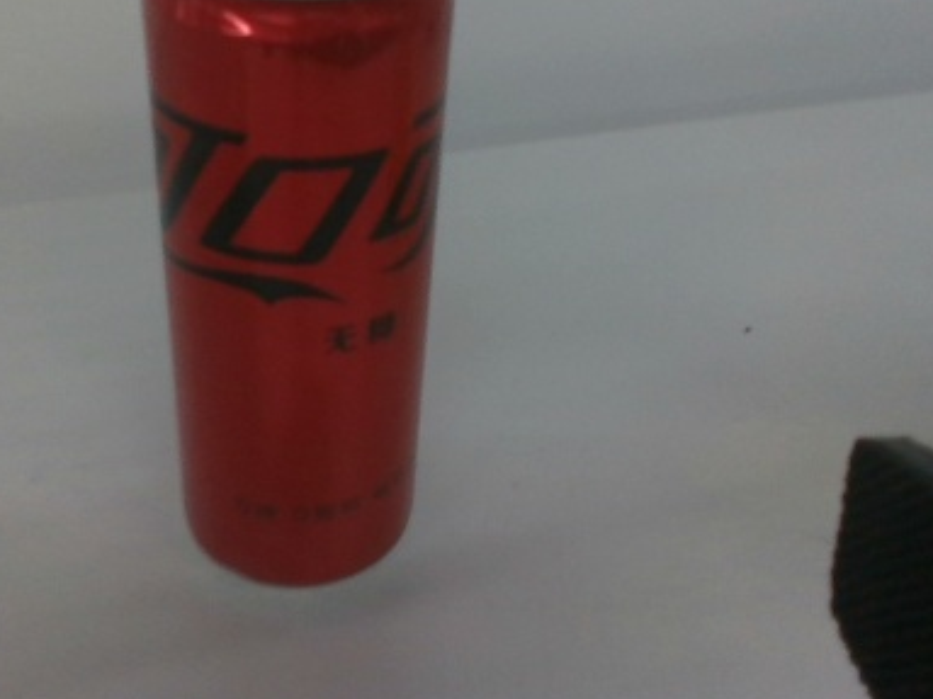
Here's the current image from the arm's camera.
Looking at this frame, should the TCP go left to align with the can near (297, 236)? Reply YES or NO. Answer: YES.
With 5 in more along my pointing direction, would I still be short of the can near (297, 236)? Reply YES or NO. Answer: NO.
